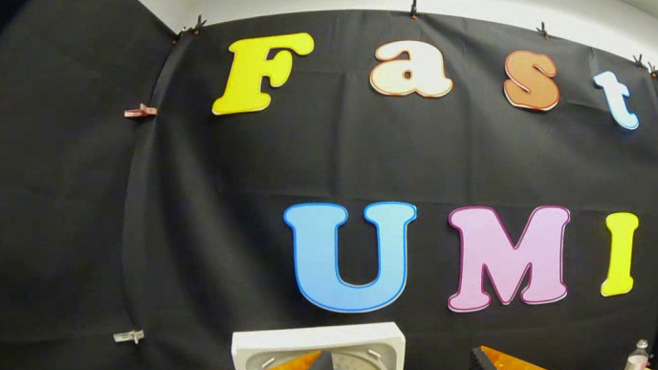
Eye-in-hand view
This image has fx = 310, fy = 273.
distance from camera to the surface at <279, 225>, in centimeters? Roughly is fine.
77 centimeters.
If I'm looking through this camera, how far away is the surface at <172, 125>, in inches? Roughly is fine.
34 inches.
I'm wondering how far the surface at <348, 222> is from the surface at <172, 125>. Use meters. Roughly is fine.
0.65 meters.
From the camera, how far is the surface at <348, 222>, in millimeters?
753 millimeters.
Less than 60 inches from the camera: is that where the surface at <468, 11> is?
Yes.
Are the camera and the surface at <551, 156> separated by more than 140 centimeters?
No.
